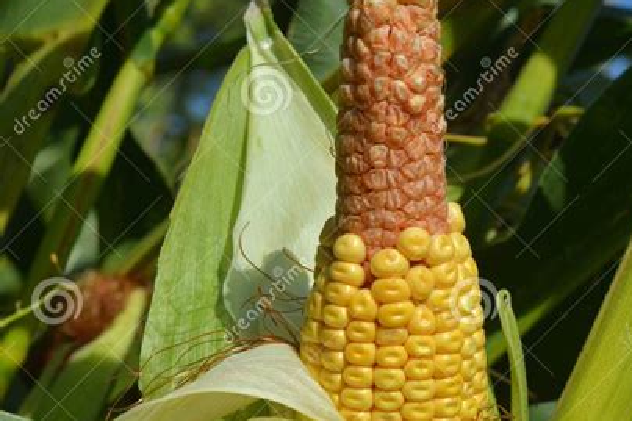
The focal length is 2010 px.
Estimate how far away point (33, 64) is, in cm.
65.5
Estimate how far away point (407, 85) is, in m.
0.504
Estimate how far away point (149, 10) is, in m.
0.771
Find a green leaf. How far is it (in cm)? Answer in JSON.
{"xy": [199, 244], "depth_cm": 58.9}
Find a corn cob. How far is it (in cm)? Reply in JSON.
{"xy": [399, 238], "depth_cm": 51.5}
